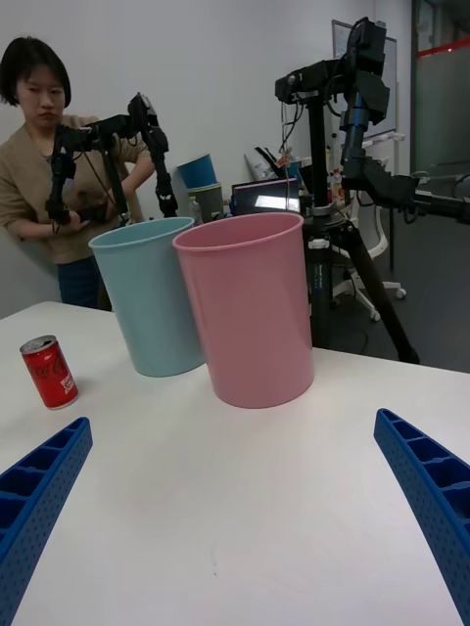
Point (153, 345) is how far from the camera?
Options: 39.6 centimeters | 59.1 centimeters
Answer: 59.1 centimeters
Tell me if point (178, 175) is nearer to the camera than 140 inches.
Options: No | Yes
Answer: Yes
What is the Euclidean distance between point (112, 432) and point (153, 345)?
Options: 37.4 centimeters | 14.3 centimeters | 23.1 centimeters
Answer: 14.3 centimeters
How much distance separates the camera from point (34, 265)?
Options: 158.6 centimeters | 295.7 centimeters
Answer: 158.6 centimeters
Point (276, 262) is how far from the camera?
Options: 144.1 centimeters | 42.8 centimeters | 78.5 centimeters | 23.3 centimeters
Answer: 42.8 centimeters
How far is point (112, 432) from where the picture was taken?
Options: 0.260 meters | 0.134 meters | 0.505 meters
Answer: 0.505 meters
